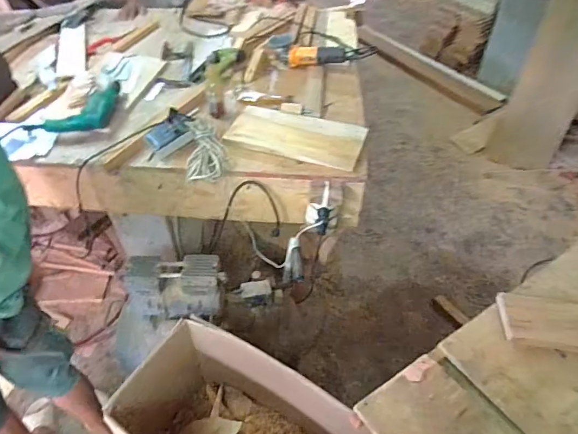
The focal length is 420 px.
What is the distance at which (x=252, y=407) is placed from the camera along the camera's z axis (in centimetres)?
122.7

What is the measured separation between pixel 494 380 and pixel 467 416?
85 mm

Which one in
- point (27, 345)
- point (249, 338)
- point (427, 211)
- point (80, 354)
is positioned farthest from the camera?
point (427, 211)

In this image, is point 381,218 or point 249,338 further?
point 381,218

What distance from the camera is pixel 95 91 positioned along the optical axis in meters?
1.38

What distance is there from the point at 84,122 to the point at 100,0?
3.767 ft

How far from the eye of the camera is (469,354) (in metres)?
0.77

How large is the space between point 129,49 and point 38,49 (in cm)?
40.4

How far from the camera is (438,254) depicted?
2283 mm

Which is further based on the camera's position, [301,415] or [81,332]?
[81,332]

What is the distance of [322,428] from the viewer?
1163 millimetres

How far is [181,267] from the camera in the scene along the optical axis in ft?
3.96

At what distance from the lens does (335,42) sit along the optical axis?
1808mm

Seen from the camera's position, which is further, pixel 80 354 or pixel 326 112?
pixel 80 354

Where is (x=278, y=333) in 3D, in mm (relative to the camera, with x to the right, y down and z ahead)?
(-36, 387, 1386)

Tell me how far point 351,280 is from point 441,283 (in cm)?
44.6

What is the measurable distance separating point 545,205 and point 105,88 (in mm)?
2385

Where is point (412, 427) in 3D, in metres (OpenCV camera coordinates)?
(0.190, 0.327, 0.668)

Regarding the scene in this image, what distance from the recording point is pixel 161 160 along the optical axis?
1222mm

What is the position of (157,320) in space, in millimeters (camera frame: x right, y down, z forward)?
(-433, 339, 1337)

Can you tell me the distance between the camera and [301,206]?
1.32 metres

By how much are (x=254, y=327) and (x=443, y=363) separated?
0.71 m

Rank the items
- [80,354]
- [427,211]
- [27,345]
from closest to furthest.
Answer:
[27,345], [80,354], [427,211]
